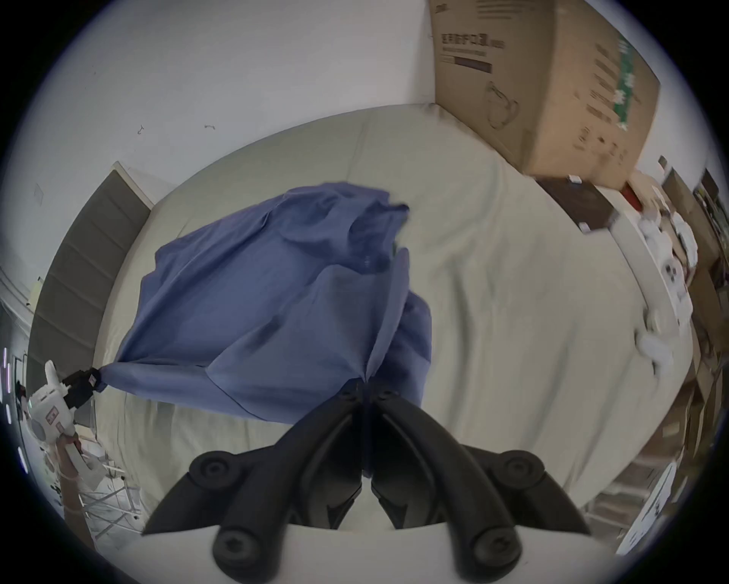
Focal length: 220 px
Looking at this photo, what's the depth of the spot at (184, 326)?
Around 272 mm.
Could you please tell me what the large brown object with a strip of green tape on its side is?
It is a cardboard box.
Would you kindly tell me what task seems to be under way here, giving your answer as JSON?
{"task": "handling a piece of fabric, possibly to spread or fold it"}
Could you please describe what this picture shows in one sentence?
A wide-angle view from a robot's wrist or hand-held gripper shows a crumpled blue cloth on a cream-covered bed-like surface, with dark gripper jaws in the foreground, another gripper at the left and a cardboard box at the upper right.
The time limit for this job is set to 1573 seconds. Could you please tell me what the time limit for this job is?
The time limit for this job is 1573 seconds.
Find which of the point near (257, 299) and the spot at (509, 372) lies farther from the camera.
The point near (257, 299).
